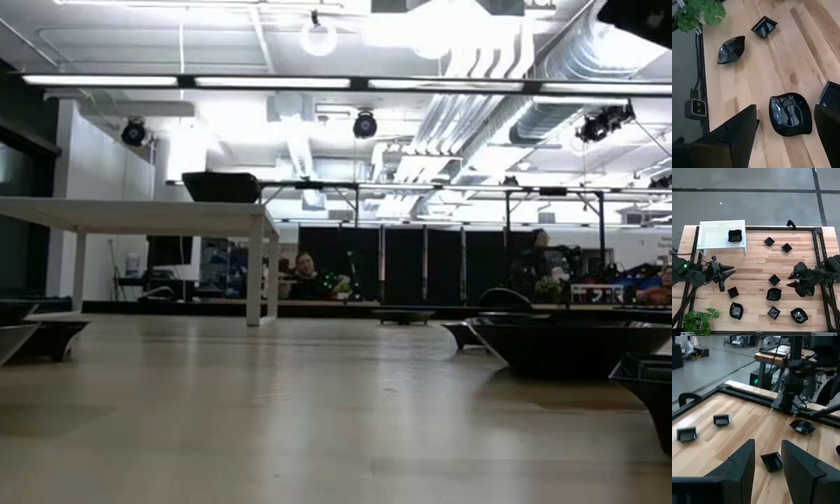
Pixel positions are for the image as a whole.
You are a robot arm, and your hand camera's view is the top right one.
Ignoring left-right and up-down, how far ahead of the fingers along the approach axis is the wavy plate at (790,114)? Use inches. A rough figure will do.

The wavy plate at (790,114) is 7 in ahead.

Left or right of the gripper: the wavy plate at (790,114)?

I'd say right.

